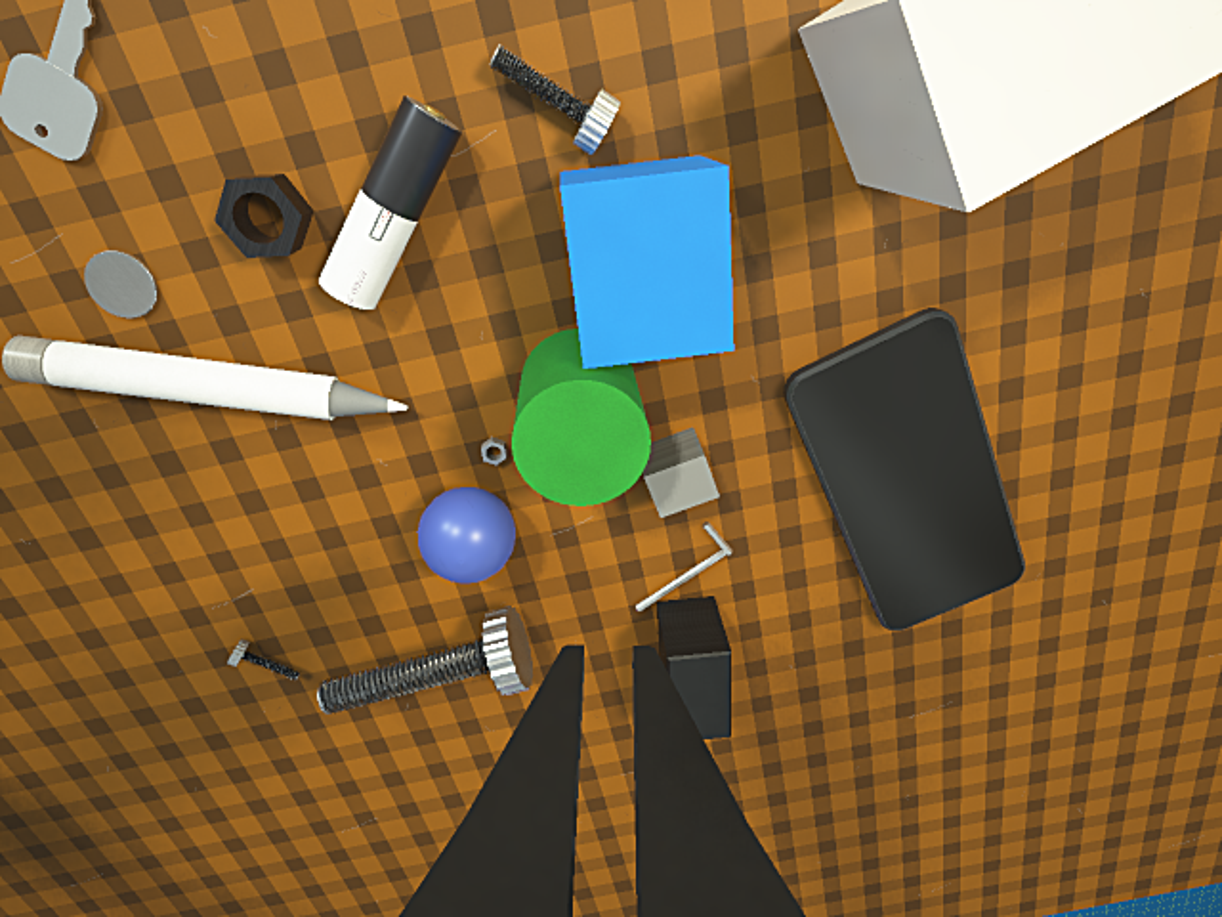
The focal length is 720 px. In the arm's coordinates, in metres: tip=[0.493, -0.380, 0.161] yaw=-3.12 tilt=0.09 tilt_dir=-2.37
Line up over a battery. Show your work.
Battery: at (390, 203)
Spot straight below the gripper: (591, 446)
Error right in the image ≈ -0.065 m
Error up in the image ≈ 0.073 m
Image right, in the arm's axes = (cos(yaw), sin(yaw)) = (cos(-3.12), sin(-3.12)) = (-1.000, -0.022)
Image up, in the arm's axes = (-sin(yaw), cos(yaw)) = (0.022, -1.000)
Move = error right · image right + error up · image up = -0.065 · (-1.000, -0.022) + 0.073 · (0.022, -1.000) = (0.067, -0.072) m
Target = tip + move = (0.493, -0.380) + (0.067, -0.072) = (0.560, -0.452) m
Distance to move = √(0.067² + (-0.072)²) = 0.098 m
Lined up before the move (within 0.02 m)? 0.098 ≥ 0.02, so no
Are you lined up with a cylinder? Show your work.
Cylinder: at (577, 425)
Spot straight below the gripper: (591, 446)
Error right in the image ≈ -0.004 m
Error up in the image ≈ 0.008 m
Image right, in the arm's axes = (cos(yaw), sin(yaw)) = (cos(-3.12), sin(-3.12)) = (-1.000, -0.022)
Image up, in the arm's axes = (-sin(yaw), cos(yaw)) = (0.022, -1.000)
Move = error right · image right + error up · image up = -0.004 · (-1.000, -0.022) + 0.008 · (0.022, -1.000) = (0.004, -0.008) m
Target = tip + move = (0.493, -0.380) + (0.004, -0.008) = (0.497, -0.388) m
Distance to move = √(0.004² + (-0.008)²) = 0.009 m
Lined up (within 0.02 m)? 0.009 < 0.02, so yes
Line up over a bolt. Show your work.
Bolt: at (560, 100)
Spot straight below the gripper: (591, 446)
Error right in the image ≈ -0.008 m
Error up in the image ≈ 0.104 m
Image right, in the arm's axes = (cos(yaw), sin(yaw)) = (cos(-3.12), sin(-3.12)) = (-1.000, -0.022)
Image up, in the arm's axes = (-sin(yaw), cos(yaw)) = (0.022, -1.000)
Move = error right · image right + error up · image up = -0.008 · (-1.000, -0.022) + 0.104 · (0.022, -1.000) = (0.010, -0.104) m
Target = tip + move = (0.493, -0.380) + (0.010, -0.104) = (0.503, -0.484) m
Distance to move = √(0.010² + (-0.104)²) = 0.104 m
Lined up before the move (within 0.02 m)? 0.104 ≥ 0.02, so no
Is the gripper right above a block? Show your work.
Block: at (678, 472)
Spot straight below the gripper: (591, 446)
Error right in the image ≈ 0.035 m
Error up in the image ≈ -0.027 m
Image right, in the arm's axes = (cos(yaw), sin(yaw)) = (cos(-3.12), sin(-3.12)) = (-1.000, -0.022)
Image up, in the arm's axes = (-sin(yaw), cos(yaw)) = (0.022, -1.000)
Move = error right · image right + error up · image up = 0.035 · (-1.000, -0.022) + (-0.027) · (0.022, -1.000) = (-0.036, 0.026) m
Target = tip + move = (0.493, -0.380) + (-0.036, 0.026) = (0.457, -0.354) m
Distance to move = √((-0.036)² + 0.026²) = 0.044 m
Lined up (within 0.02 m)? 0.044 ≥ 0.02, so no
